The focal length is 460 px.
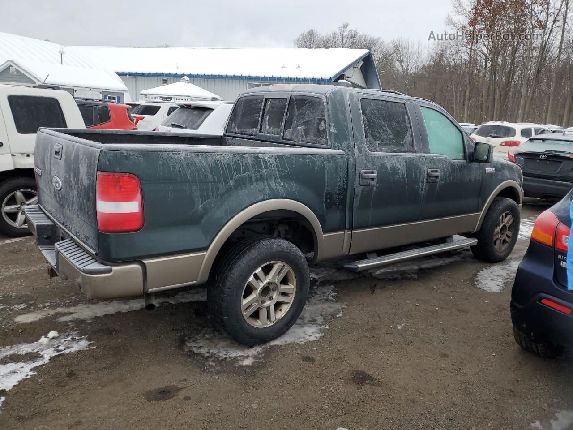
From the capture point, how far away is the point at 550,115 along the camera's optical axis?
3625 centimetres

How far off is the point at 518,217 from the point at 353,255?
2147mm

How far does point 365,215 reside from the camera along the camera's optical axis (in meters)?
4.04

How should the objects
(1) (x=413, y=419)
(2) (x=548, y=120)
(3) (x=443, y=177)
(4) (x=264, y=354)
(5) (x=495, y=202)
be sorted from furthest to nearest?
(2) (x=548, y=120) > (5) (x=495, y=202) > (3) (x=443, y=177) > (4) (x=264, y=354) > (1) (x=413, y=419)

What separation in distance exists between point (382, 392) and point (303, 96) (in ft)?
8.37

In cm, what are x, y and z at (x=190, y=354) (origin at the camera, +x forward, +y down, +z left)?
(337, 103, 71)

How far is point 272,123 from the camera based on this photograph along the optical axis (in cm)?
448

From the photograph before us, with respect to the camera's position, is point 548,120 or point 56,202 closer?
point 56,202

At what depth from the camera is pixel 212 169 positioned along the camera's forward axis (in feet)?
9.95

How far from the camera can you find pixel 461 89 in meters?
49.2

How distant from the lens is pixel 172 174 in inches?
112

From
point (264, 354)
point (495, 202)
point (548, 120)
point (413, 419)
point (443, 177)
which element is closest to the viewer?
point (413, 419)

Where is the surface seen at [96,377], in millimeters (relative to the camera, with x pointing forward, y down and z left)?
(3049, 1081, 1262)

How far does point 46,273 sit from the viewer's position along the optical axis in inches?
190

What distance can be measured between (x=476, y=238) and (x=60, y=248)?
458 centimetres

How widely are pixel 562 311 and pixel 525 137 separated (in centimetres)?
1341

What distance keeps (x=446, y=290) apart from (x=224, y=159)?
301cm

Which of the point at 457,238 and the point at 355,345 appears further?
the point at 457,238

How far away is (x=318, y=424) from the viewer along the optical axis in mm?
2678

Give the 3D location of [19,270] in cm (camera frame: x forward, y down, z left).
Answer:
(489, 59, 285)

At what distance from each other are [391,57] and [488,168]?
59.9 meters

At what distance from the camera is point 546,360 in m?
3.50
